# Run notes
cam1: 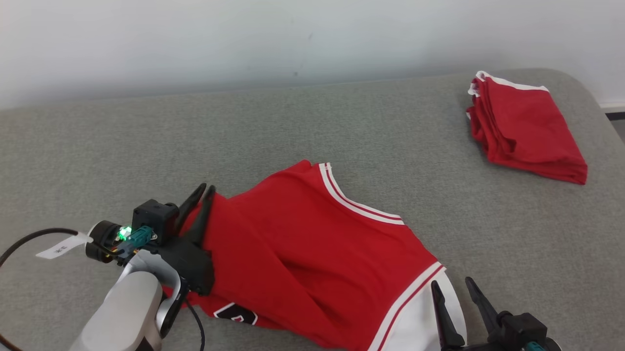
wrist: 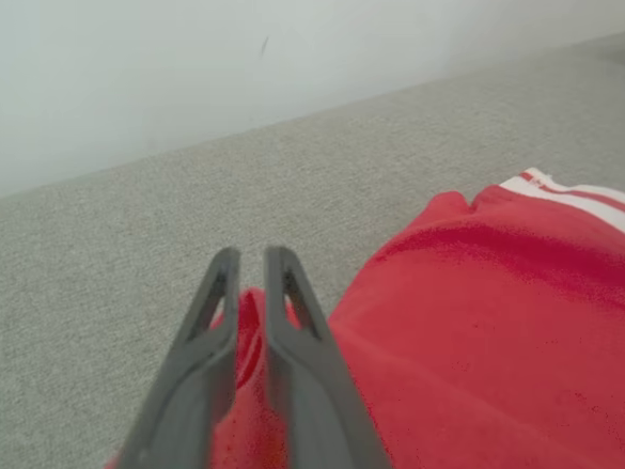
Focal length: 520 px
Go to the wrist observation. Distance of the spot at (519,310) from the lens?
Maybe 207 mm.

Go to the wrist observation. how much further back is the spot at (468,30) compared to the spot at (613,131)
232 mm, approximately.

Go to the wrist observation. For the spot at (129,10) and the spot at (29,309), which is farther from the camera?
The spot at (129,10) is more distant.

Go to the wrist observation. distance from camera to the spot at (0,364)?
That's 193 mm.

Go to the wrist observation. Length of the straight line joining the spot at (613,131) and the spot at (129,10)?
approx 371 mm

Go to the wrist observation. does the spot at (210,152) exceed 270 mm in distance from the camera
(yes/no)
Yes.

